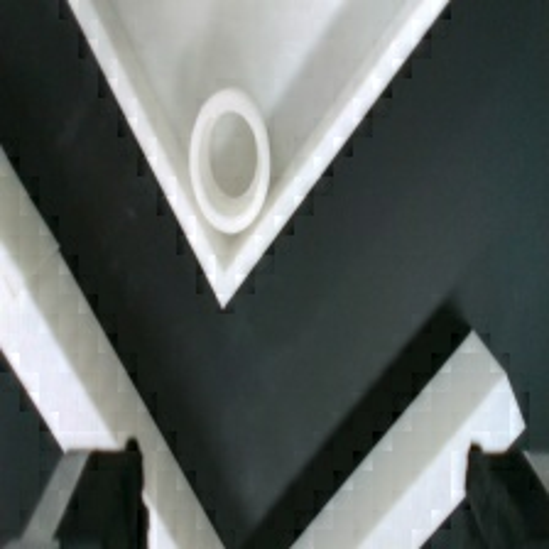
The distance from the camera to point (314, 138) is 163 mm.
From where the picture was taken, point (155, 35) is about 169 mm away.
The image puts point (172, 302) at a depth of 192 mm.
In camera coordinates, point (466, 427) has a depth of 181 mm.
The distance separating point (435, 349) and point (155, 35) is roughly 161 mm.
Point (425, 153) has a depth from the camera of 186 mm.
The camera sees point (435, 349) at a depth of 203 mm.
